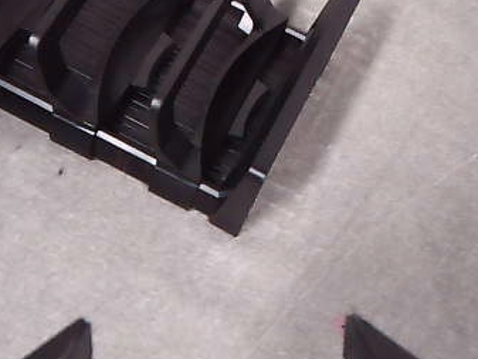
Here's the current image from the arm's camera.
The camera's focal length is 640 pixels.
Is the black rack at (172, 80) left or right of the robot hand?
Left.
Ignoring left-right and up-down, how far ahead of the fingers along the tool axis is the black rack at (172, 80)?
0.154m.
